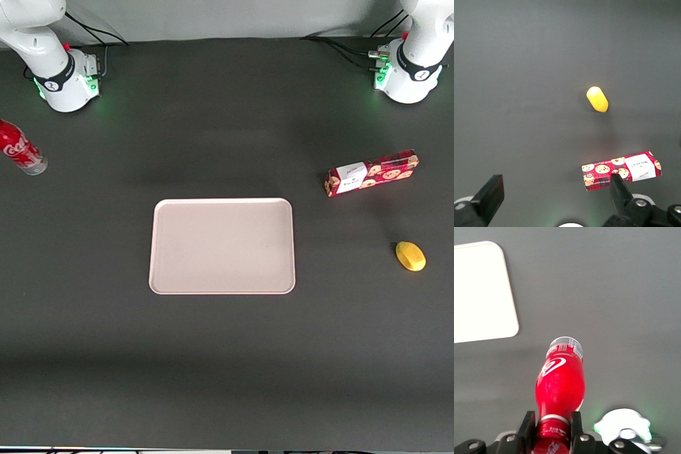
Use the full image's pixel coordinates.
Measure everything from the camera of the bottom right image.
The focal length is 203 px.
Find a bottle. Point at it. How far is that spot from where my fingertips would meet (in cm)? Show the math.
Where the fingertips would meet: at (550, 422), depth ~ 15.5 cm
Bottle: at (560, 379), depth ~ 16.5 cm
Ahead = object depth - fingertip depth = 16.5 - 15.5 = 1.0 cm
Right of the fingertips ~ 0.8 cm
Down from the fingertips ~ -3.2 cm
Straight-line distance = sqrt(ahead**2 + right**2 + down**2) = sqrt(1.0**2 + 0.8**2 + (-3.2)**2) = 3.4 cm
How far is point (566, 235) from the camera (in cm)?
50.2
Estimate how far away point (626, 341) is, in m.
0.605
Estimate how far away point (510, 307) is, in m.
0.583
